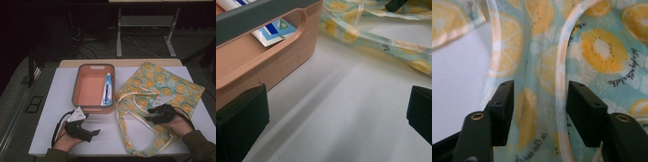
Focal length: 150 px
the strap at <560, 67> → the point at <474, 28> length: 102 millimeters
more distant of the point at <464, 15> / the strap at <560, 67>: The point at <464, 15>
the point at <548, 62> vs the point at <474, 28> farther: The point at <474, 28>
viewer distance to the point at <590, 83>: 115 millimeters
